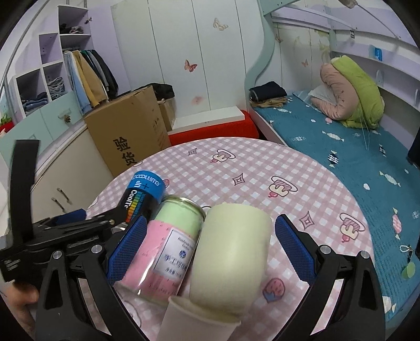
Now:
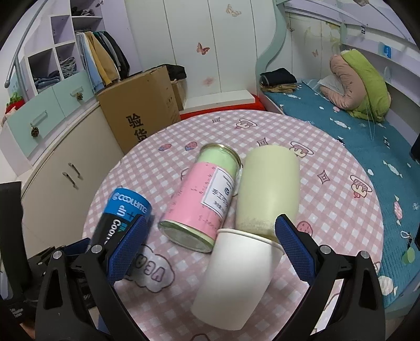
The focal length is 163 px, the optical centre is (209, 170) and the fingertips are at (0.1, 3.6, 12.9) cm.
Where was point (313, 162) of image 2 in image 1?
[296, 201]
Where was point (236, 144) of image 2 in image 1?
[209, 183]
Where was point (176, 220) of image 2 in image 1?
[129, 285]
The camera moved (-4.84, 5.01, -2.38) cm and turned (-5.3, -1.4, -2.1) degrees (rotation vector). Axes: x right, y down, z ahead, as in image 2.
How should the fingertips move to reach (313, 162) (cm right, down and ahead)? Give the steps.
Match in image 1: (296, 201)
Lens distortion: too large to triangulate
Depth ≈ 25.5 cm
Right of the camera ≈ 19.2 cm
Down from the camera ≈ -1.6 cm
From the fingertips = (right, down, depth) - fingertips = (19.2, -1.6, 25.5) - (0.1, 3.6, 12.9) = (19.1, -5.2, 12.6) cm
Would closing now pinch that exact spot? no
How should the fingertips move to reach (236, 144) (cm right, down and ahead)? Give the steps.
Match in image 1: (209, 183)
Lens distortion: small
Without the rotation = (209, 183) rotated by (5.3, 1.4, 2.1) degrees = (213, 168)
Shift in y = 168 - 144 = 24 px
Pixels from centre = 168 - 170 = -2 px
Depth = (focal length * move down - pixels from centre * move ahead) / shift = (163 * 5.01 - (-2) * (-2.38)) / 24 = (816.63 - 4.76) / 24 = 811.87 / 24 = 33.8 cm
Right of the camera ≈ 5.6 cm
Down from the camera ≈ -5.6 cm
From the fingertips = (right, down, depth) - fingertips = (5.6, -5.6, 33.8) - (0.1, 3.6, 12.9) = (5.5, -9.2, 20.9) cm
Would closing now pinch that exact spot? no
